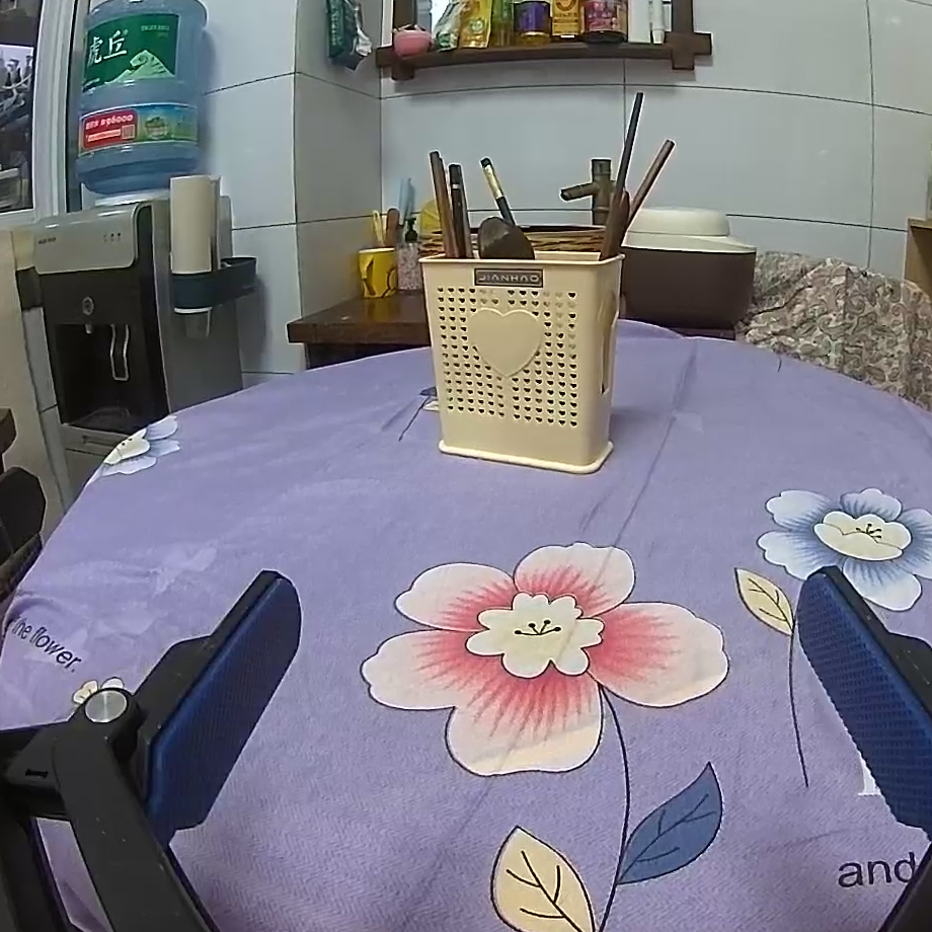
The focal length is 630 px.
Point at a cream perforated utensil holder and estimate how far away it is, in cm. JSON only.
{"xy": [523, 338], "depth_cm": 43.7}
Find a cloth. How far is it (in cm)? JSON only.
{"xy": [550, 786], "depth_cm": 19.5}
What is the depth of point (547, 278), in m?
0.42
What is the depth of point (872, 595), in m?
0.29
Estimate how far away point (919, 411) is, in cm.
54.7
